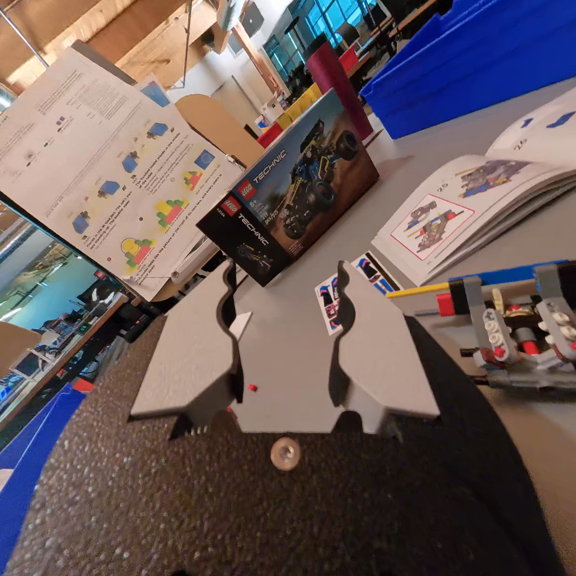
From the viewpoint of this photo, the surface at (423, 190) is 0.253m away.
Looking at the surface at (84, 247) and the surface at (566, 30), the one further back is the surface at (84, 247).
In the real scene, the surface at (283, 220) and the surface at (566, 30) are separated by 0.329m, point to point.
